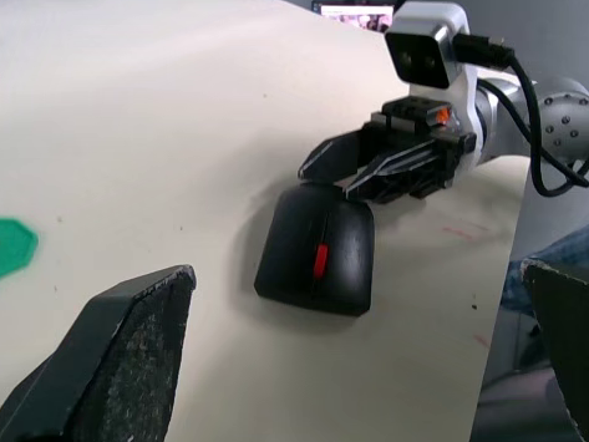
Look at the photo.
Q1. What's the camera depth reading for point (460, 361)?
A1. In camera coordinates, point (460, 361) has a depth of 23.9 cm.

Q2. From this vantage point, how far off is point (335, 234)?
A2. Measured from the camera, point (335, 234) is 26.4 cm away.

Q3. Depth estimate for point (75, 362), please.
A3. Looking through the camera, point (75, 362) is about 6.4 cm away.

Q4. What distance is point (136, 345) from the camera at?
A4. Point (136, 345) sits 7.4 cm from the camera.

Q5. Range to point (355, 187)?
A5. The camera is separated from point (355, 187) by 29.0 cm.

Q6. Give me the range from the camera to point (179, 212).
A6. The picture puts point (179, 212) at a depth of 29.5 cm.

